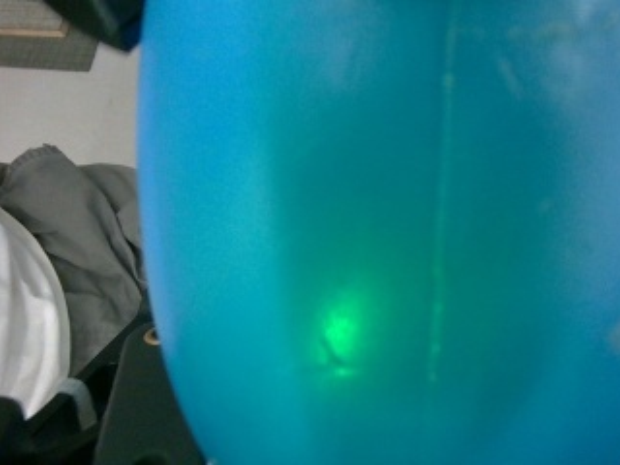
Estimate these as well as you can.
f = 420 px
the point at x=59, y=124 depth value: 109.3 cm
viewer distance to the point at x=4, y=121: 109.1 cm
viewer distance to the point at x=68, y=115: 110.4 cm
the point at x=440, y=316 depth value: 4.8 cm
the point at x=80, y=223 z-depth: 35.6 cm
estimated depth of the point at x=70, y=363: 35.0 cm
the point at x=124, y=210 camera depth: 38.1 cm
